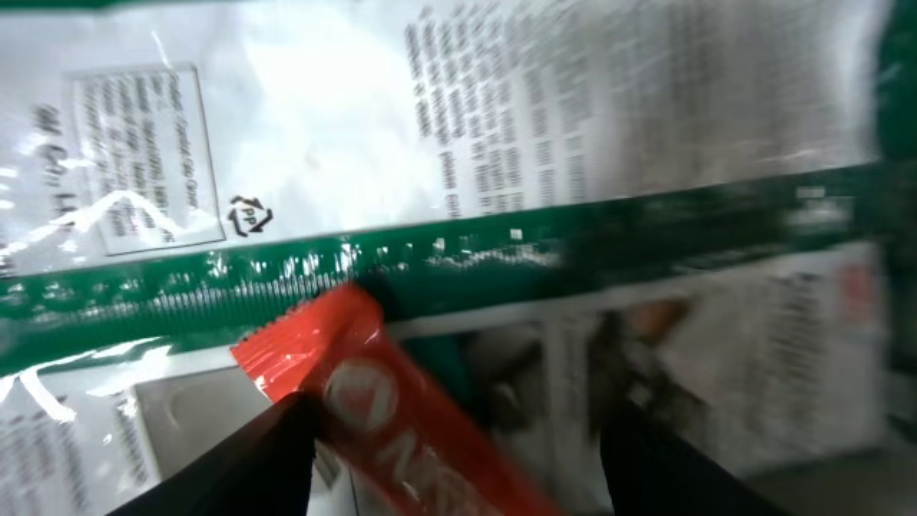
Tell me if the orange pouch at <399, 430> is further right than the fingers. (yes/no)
no
